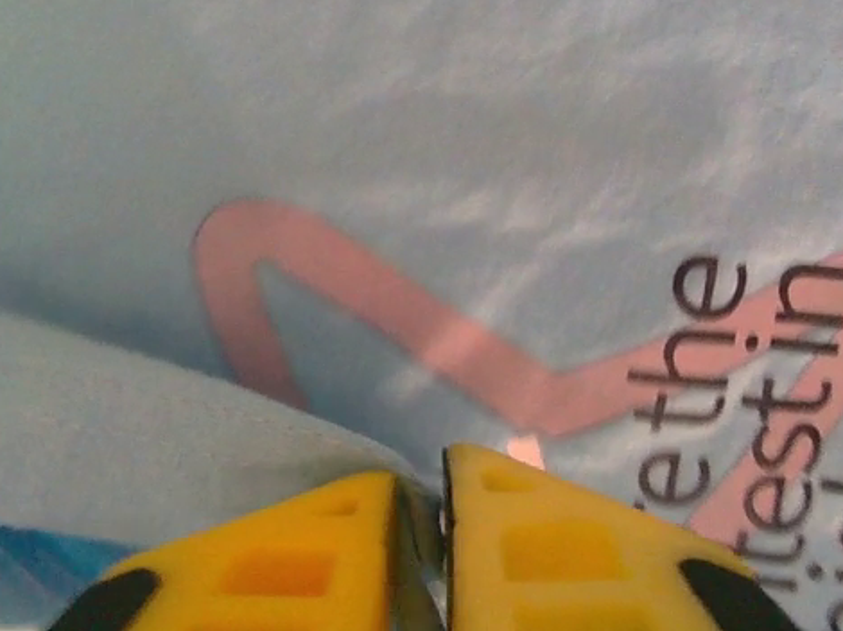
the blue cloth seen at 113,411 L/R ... Left.
